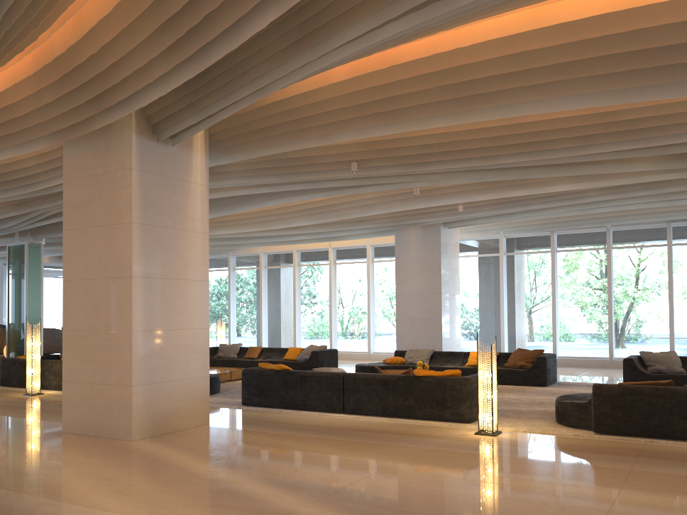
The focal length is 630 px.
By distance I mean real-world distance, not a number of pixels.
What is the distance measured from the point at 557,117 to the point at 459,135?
4.28 feet

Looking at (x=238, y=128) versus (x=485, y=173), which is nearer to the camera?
(x=238, y=128)

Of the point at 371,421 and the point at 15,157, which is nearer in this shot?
the point at 371,421

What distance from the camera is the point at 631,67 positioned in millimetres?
5861

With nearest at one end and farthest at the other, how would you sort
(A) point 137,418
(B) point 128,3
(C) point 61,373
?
1. (B) point 128,3
2. (A) point 137,418
3. (C) point 61,373

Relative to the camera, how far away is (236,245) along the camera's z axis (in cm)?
1958

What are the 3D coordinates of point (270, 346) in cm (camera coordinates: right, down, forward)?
(-243, 299, 2106)

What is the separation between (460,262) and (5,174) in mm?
11467

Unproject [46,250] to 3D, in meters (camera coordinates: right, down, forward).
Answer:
(-9.60, -0.22, 20.83)

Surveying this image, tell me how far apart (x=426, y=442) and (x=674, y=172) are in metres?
6.27

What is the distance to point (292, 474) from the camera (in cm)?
551

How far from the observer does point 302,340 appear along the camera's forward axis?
20.4 m

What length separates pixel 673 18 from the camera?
529 centimetres

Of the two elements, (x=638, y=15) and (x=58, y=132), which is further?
(x=58, y=132)

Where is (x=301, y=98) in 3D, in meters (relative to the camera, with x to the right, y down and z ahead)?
(-0.47, -1.83, 7.41)

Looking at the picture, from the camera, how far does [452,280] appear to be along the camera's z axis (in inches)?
622

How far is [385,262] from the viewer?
62.5 feet

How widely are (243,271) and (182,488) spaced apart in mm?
16942

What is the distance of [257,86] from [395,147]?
10.9 ft

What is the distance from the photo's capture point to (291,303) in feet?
68.0

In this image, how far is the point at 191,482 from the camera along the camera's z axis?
17.5ft

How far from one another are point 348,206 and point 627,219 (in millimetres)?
6843

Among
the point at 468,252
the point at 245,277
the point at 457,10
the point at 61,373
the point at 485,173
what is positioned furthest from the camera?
the point at 245,277
